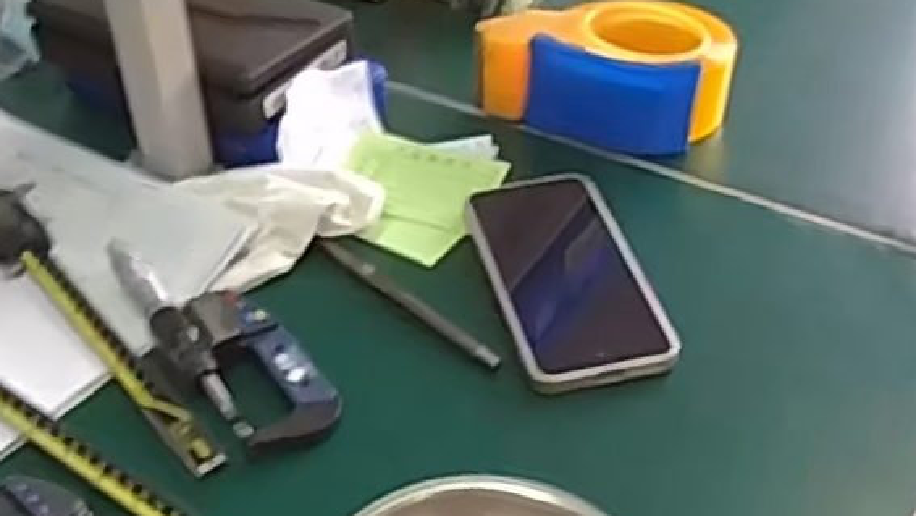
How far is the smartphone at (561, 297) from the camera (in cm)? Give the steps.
Edge pixels: (531, 179), (612, 385)
True span parallel to the image plane ≈ 11.8 cm
Apparent span = √((612 − 531)² + (385 − 179)²) = 221 px
Focal length ≈ 1110 px
Depth = focal length × true span / apparent span = 1110 × 11.8 / 221 = 59.3 cm
